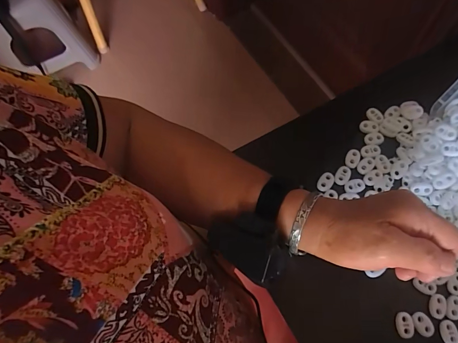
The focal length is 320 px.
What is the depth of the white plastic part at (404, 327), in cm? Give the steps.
Edges: (401, 311), (407, 338)
Actual span ~ 2.6 cm
Span in pixels = sqrt((407 - 401)**2 + (338 - 311)**2) = 28 px
Distance = focal length * actual span / span in pixels = 320 * 2.6 / 28 = 29.7 cm
